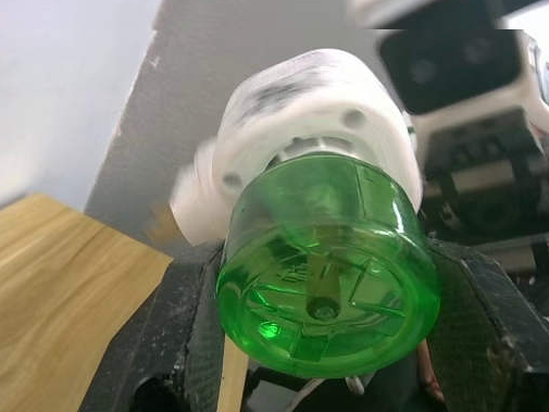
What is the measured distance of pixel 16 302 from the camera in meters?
0.34

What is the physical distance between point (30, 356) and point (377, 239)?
311 millimetres

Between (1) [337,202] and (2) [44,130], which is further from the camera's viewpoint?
(2) [44,130]

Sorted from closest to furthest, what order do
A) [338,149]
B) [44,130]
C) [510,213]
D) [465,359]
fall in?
1. [465,359]
2. [338,149]
3. [510,213]
4. [44,130]

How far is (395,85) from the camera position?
0.15 meters

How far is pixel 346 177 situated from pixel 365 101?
3.0cm

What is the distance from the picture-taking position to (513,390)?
2.29 inches

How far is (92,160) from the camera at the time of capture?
67.3 cm

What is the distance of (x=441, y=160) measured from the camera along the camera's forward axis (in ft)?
0.50

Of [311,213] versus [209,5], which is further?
[209,5]

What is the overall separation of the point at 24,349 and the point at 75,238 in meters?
0.17

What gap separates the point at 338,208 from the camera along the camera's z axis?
79mm

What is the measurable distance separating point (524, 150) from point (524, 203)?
0.79 inches

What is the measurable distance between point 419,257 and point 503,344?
21mm

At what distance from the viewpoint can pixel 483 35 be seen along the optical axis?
0.12 m

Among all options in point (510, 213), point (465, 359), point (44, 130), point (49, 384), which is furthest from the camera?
point (44, 130)

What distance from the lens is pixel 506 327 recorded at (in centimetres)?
6.1

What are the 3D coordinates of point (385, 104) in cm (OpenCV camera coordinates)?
(2.9, -2.7, 11.5)

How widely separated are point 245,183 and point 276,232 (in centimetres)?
4.4

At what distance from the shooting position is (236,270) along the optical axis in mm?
79

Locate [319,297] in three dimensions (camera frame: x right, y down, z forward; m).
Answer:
(0.008, 0.017, 0.082)

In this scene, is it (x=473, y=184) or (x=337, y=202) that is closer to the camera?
(x=337, y=202)

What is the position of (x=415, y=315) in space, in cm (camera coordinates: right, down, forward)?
(2.7, 2.1, 8.2)
